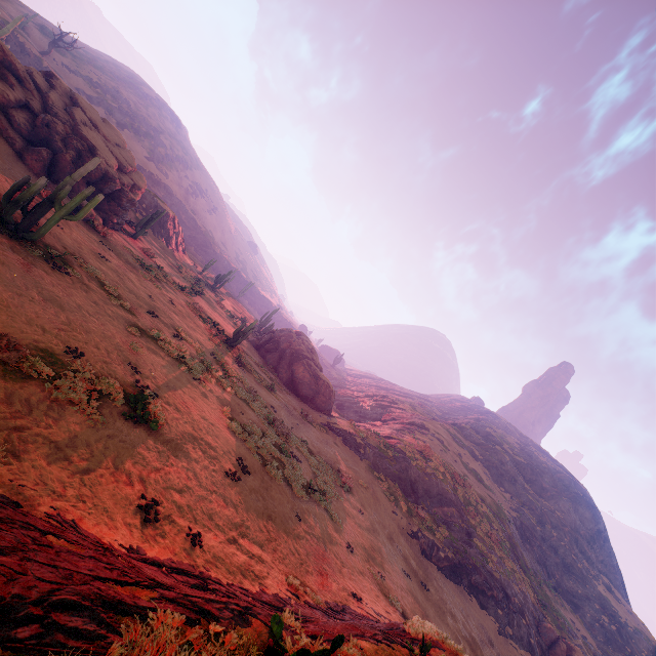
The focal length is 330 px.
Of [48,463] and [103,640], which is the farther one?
[48,463]

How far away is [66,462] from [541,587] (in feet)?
149

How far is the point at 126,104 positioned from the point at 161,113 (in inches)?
510

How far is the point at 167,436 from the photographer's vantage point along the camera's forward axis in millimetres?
9609

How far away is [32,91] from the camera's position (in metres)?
19.5

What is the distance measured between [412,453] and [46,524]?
109 feet

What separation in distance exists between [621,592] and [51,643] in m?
75.2

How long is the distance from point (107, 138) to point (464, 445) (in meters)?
57.3

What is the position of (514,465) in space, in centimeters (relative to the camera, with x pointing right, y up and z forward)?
(3194, -2367, 5631)

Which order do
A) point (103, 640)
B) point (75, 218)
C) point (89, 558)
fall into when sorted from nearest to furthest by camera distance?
point (103, 640), point (89, 558), point (75, 218)

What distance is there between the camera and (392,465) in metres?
30.2

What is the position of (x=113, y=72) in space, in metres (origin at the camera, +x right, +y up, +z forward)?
(-45.21, 53.85, 69.06)

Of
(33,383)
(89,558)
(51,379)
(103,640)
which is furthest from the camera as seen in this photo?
(51,379)

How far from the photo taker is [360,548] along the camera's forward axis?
15.3 m

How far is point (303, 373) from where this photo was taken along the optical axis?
109 feet

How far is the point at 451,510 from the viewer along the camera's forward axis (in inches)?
1179

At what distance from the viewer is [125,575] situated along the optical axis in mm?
3553

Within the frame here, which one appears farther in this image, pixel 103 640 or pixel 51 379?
pixel 51 379

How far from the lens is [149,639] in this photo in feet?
7.30

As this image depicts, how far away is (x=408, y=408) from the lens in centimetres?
5984

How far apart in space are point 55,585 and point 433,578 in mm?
25309

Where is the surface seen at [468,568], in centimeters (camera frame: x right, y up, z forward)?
(1110, -1893, 2583)
